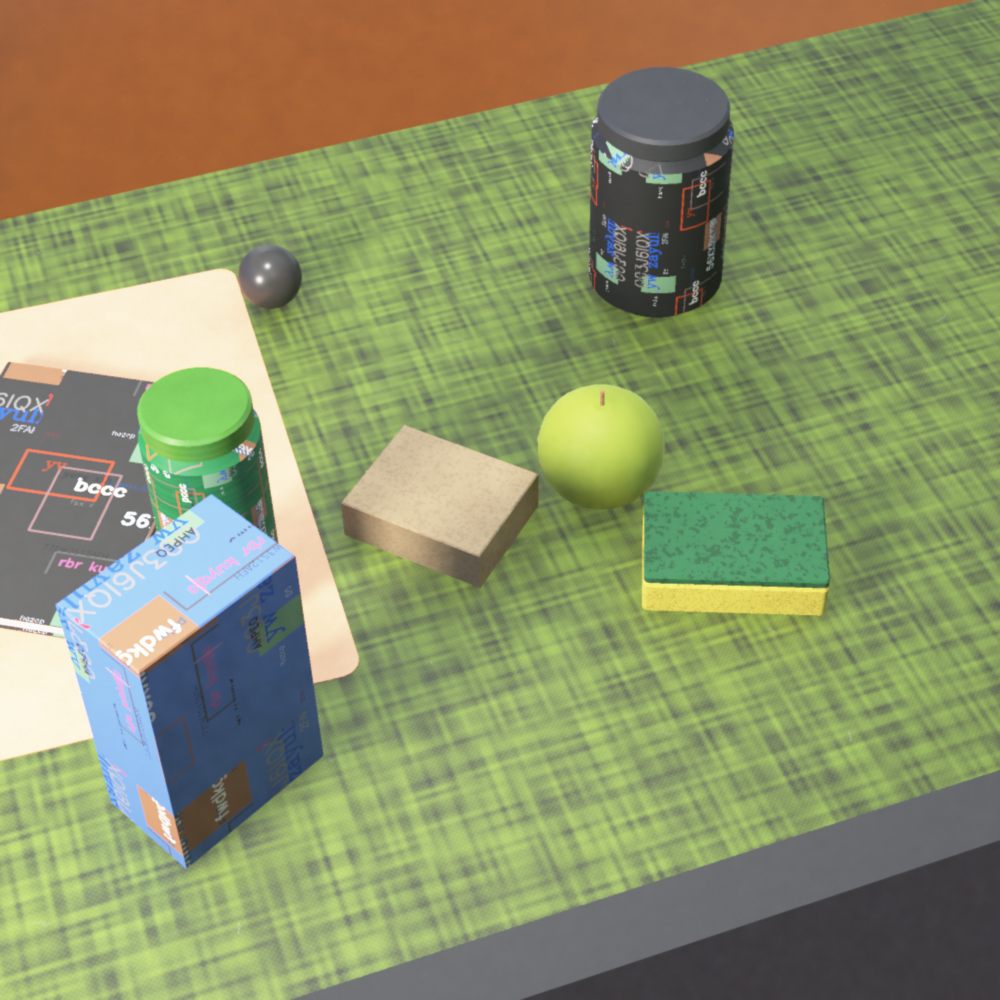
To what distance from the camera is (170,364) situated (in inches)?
47.03

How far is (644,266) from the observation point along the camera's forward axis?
118.2cm

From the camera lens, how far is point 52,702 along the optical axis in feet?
3.338

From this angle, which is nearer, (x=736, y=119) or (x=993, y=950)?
(x=993, y=950)

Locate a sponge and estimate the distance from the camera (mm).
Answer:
(734, 553), 1042 mm

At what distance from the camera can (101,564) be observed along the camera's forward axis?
1070 mm

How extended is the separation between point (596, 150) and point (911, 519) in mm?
283

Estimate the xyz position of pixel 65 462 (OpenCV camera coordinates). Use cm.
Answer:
(-25.0, -2.2, 112.4)

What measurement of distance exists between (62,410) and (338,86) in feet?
5.501

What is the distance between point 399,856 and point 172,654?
175 mm

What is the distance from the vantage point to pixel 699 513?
1063 mm

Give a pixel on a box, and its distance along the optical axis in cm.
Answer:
(441, 505), 107.3 cm

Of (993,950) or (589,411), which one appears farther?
(589,411)

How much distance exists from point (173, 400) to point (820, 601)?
35.5 centimetres

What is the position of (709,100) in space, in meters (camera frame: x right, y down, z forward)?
(0.123, -0.234, 1.145)

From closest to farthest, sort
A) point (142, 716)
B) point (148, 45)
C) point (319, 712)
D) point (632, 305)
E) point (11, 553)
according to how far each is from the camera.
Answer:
point (142, 716)
point (319, 712)
point (11, 553)
point (632, 305)
point (148, 45)

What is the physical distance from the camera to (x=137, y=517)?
1094 mm

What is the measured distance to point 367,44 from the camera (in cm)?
281.6

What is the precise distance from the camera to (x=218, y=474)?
3.124ft
